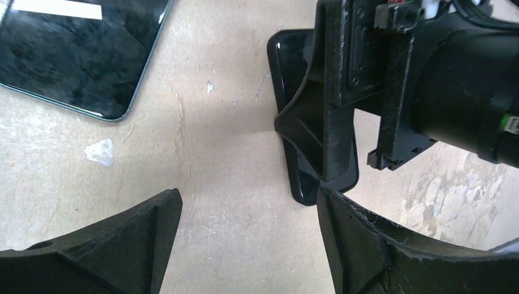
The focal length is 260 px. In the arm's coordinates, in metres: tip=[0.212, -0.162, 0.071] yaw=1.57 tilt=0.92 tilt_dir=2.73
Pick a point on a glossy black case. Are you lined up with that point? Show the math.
Glossy black case: pixel (74, 59)
Going straight down, the gripper lands at: (215, 181)
Gap right in the picture: about -0.088 m
Gap up in the picture: about 0.076 m
Picture right, in the arm's axes = (cos(yaw), sin(yaw)) = (cos(1.57), sin(1.57)) = (0.001, 1.000)
Picture up, in the arm's axes = (-sin(yaw), cos(yaw)) = (-1.000, 0.001)
Move = gap right * picture right + gap up * picture up = -0.088 * (0.001, 1.000) + 0.076 * (-1.000, 0.001) = (-0.076, -0.088) m
Target = tip + move = (0.212, -0.162) + (-0.076, -0.088) = (0.136, -0.250) m
Length of the move = sqrt((-0.076)^2 + (-0.088)^2) = 0.116 m
Lined up (within 0.02 m)? 0.116 >= 0.02, so no
